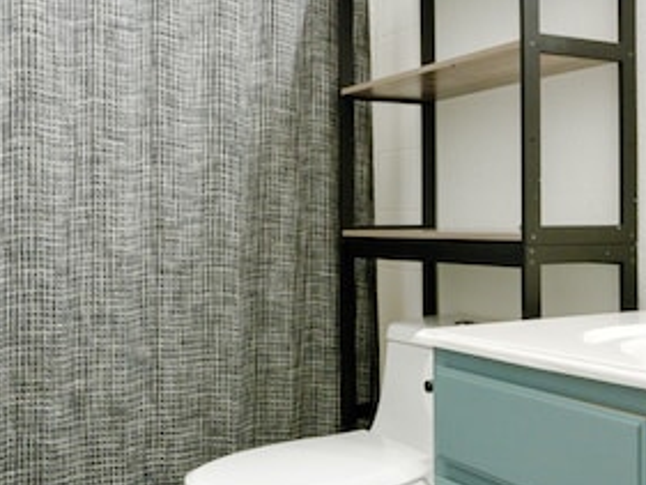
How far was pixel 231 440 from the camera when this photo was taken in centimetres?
210

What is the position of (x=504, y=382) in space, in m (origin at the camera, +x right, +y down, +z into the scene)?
(0.23, 0.18, 1.10)

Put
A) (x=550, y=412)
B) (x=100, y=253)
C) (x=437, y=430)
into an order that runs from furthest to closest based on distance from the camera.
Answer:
(x=100, y=253)
(x=437, y=430)
(x=550, y=412)

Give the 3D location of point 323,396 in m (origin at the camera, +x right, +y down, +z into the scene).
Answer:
(0.00, 0.39, 2.22)

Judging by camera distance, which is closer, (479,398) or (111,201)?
(479,398)

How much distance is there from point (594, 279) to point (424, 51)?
2.49 ft

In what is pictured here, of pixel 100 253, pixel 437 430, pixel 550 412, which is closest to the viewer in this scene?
pixel 550 412

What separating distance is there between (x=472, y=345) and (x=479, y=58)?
2.24 feet

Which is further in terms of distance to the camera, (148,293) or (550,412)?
(148,293)

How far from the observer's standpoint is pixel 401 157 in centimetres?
230

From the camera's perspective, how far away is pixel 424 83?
1937mm

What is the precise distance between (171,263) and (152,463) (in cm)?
47

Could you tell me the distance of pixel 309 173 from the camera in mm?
2189

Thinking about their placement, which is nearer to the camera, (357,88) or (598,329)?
(598,329)

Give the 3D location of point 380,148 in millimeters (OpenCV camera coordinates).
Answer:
(156, -257, 2359)

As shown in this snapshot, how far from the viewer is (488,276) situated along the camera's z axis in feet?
6.54

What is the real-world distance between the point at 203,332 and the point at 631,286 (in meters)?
0.98

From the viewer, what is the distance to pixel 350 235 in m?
2.07

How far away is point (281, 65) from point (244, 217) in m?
0.39

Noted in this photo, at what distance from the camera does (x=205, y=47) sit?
2.07 meters

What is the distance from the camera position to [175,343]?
2.03 m

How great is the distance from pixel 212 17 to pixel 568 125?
0.88 meters

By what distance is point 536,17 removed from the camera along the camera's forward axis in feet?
4.94
